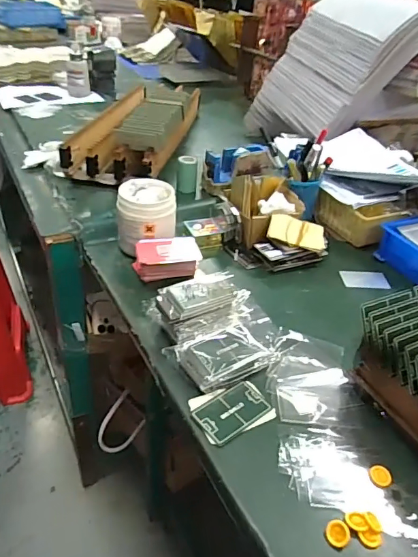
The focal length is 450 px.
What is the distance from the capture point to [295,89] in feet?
3.47

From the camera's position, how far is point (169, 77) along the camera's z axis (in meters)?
1.59

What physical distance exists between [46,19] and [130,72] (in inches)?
30.94

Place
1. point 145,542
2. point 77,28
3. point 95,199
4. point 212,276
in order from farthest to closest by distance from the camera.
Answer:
point 77,28
point 145,542
point 95,199
point 212,276

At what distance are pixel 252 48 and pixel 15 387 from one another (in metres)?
1.28

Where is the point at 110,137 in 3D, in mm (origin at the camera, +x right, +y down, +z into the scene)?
(-191, -274, 867)

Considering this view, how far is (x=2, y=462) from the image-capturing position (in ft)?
4.00

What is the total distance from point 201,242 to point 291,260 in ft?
0.52

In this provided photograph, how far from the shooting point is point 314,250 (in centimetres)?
74.4

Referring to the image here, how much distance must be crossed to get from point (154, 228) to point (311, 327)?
28.5 cm

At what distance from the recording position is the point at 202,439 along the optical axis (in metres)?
0.48

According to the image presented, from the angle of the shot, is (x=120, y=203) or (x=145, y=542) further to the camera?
(x=145, y=542)

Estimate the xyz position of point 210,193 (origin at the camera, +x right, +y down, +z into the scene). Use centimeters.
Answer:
(0.3, -16.8, 88.0)

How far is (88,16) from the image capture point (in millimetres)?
2216

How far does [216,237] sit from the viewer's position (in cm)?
78.5

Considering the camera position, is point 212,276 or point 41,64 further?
point 41,64

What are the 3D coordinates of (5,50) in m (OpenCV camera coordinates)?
(-0.691, -0.774, 1.518)

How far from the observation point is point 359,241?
2.678 feet

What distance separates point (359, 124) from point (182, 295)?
727 millimetres

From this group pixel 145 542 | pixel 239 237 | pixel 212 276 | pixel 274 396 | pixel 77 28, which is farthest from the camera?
pixel 77 28

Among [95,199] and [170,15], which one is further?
[170,15]

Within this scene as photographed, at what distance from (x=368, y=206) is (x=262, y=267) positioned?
9.39 inches

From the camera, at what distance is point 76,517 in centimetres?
112.4
